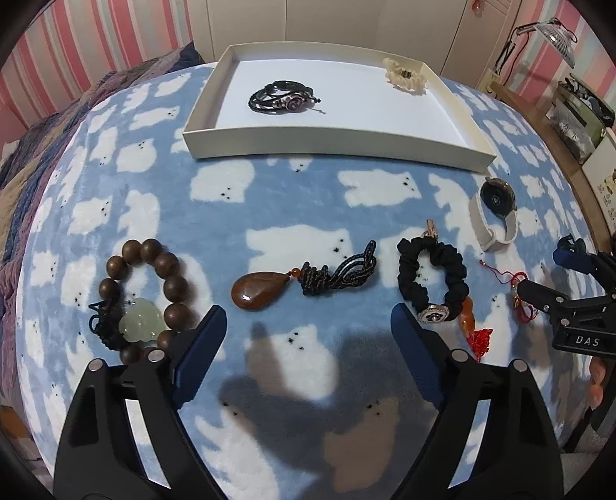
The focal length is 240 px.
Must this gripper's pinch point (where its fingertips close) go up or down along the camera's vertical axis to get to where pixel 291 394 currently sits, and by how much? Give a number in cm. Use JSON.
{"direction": "down", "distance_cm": 6.7}

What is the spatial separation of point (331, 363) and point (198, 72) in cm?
45.2

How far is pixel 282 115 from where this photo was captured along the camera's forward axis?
247 mm

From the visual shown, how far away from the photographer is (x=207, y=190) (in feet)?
0.66

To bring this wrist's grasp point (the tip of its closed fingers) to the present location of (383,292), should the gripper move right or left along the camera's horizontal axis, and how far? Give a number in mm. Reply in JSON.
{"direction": "right", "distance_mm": 59}

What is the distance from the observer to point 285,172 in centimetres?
21.4

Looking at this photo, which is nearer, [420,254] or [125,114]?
[420,254]

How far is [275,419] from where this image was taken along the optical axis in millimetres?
131

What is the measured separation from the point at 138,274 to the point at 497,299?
1.099 ft

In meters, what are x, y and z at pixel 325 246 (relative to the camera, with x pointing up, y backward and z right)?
(0.000, -0.187, 0.014)

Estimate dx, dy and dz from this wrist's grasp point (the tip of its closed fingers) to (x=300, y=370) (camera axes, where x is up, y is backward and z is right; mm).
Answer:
(-51, -18, -5)

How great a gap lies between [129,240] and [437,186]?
11.97 inches

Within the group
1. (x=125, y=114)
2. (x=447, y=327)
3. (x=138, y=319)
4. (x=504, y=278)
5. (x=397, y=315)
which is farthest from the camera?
(x=125, y=114)

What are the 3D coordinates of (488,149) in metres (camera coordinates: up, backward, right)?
(0.126, -0.223, 0.234)

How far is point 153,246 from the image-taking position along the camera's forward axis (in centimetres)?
15.9

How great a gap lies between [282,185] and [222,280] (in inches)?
3.87

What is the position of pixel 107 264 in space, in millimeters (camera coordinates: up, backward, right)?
(-16, -148, -170)

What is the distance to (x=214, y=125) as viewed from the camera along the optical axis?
9.26 inches

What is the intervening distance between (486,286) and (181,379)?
248mm

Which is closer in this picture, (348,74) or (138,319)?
(138,319)

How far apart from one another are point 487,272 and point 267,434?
242mm

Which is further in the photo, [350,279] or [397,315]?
[350,279]

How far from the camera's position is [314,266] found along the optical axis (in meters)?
0.18

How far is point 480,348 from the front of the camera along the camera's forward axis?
0.15 meters

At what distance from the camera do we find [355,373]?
14.9 cm

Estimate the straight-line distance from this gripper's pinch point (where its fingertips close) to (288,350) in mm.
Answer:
46

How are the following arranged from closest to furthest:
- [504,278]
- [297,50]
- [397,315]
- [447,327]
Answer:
[397,315]
[447,327]
[504,278]
[297,50]
